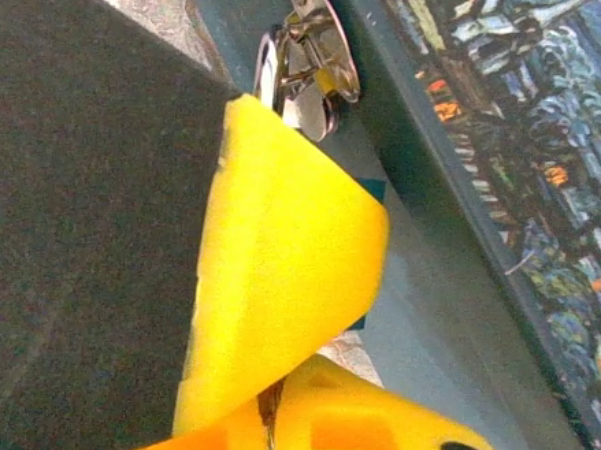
(1) After turning the image 90 degrees clockwise, is the small key @ (264, 408) above or below the starry-night painted lid @ (508, 59)?
Solution: Above
(2) A vertical partition drawn in the image halfway between the small key @ (264, 408) and the starry-night painted lid @ (508, 59) splits the picture in two. Which part holds the starry-night painted lid @ (508, 59): left or right?
Solution: Right
